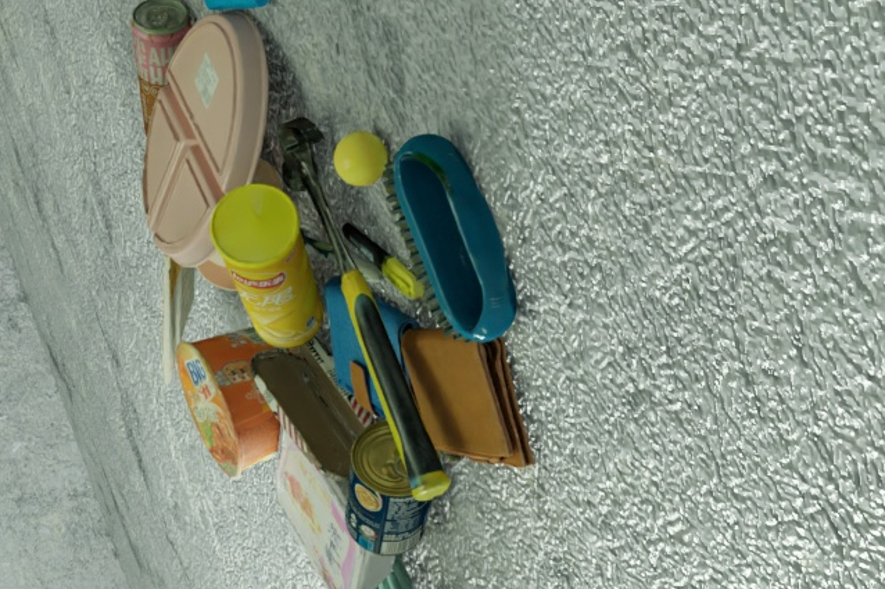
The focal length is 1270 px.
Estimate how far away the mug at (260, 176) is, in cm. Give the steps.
Edge pixels: (278, 171), (212, 283)
Actual span across the line of sight ~ 12.4 cm
Apparent span = sqrt((278 - 212)**2 + (283 - 171)**2) = 130 px
Depth = focal length * actual span / apparent span = 1270 * 12.4 / 130 = 121.1 cm
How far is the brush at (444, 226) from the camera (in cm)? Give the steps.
Edge pixels: (410, 138), (498, 338)
Actual span across the line of sight ~ 14.3 cm
Apparent span = sqrt((498 - 410)**2 + (338 - 138)**2) = 219 px
Depth = focal length * actual span / apparent span = 1270 * 14.3 / 219 = 82.9 cm
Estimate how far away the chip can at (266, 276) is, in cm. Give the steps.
Edge pixels: (241, 185), (295, 346)
Actual span across the line of sight ~ 14.6 cm
Apparent span = sqrt((295 - 241)**2 + (346 - 185)**2) = 170 px
Depth = focal length * actual span / apparent span = 1270 * 14.6 / 170 = 109.1 cm
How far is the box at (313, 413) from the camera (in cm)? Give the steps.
Edge pixels: (251, 358), (349, 473)
Actual span across the line of sight ~ 14.2 cm
Apparent span = sqrt((349 - 251)**2 + (473 - 358)**2) = 151 px
Depth = focal length * actual span / apparent span = 1270 * 14.2 / 151 = 119.4 cm
